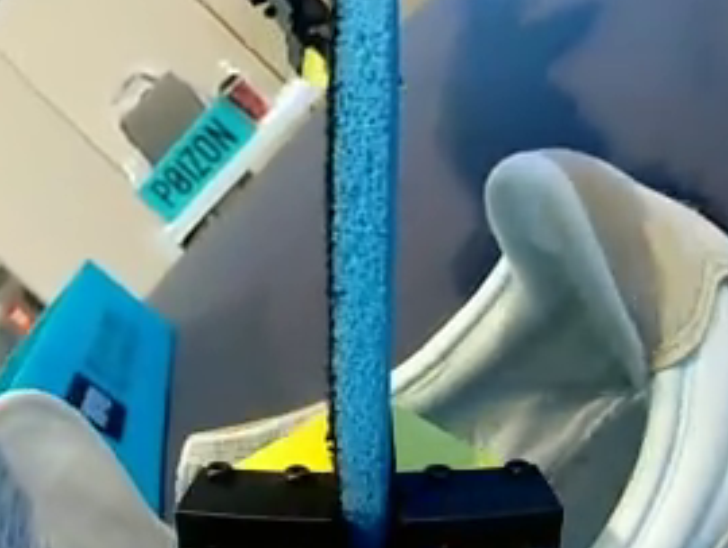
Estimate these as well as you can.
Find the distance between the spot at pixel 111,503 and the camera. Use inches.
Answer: Roughly 4.6 in from the viewpoint.
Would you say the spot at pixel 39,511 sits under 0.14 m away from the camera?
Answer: yes
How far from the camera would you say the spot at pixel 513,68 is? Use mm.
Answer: Approximately 444 mm.
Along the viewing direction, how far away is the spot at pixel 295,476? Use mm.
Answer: The camera is 90 mm from the spot at pixel 295,476.
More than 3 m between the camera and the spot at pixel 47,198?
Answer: no
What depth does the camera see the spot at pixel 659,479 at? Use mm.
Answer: 78 mm from the camera.
